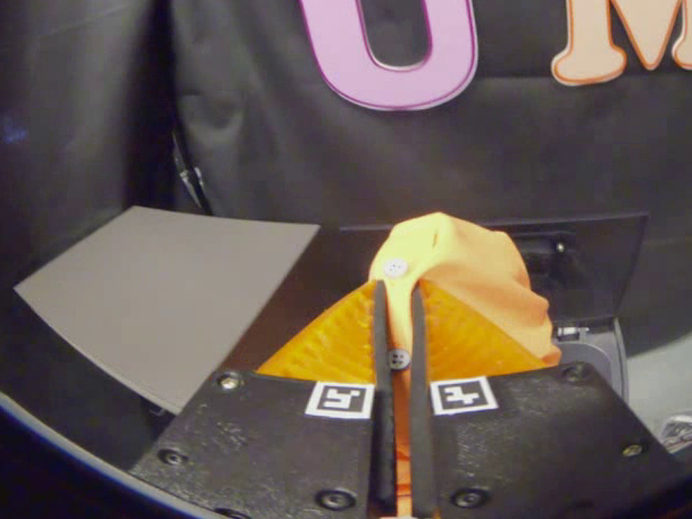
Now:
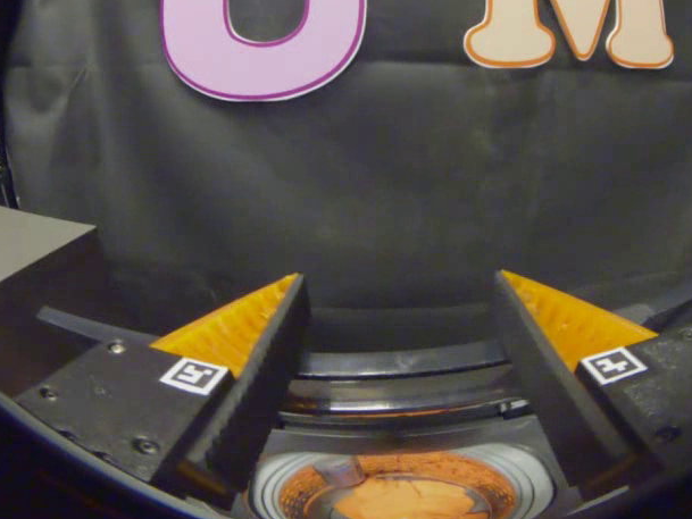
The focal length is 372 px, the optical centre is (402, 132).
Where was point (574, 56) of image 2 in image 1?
[643, 66]
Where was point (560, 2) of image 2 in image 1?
[631, 23]
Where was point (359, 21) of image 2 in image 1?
[472, 52]
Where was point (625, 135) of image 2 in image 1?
[688, 125]
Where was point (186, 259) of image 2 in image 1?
[353, 218]
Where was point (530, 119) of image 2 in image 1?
[608, 116]
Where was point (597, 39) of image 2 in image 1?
[663, 49]
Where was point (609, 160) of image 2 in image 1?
[674, 145]
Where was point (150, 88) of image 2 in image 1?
[311, 100]
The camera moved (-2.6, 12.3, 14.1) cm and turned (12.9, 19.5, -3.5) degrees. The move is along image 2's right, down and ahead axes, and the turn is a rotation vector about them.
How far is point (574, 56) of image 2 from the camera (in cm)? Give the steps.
Match in image 1: (643, 66)
Lens distortion: too large to triangulate
Depth by eye ≈ 40.0 cm
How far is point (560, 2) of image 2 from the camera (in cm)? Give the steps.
Match in image 1: (631, 23)
Lens distortion: too large to triangulate
Depth by eye ≈ 37.4 cm
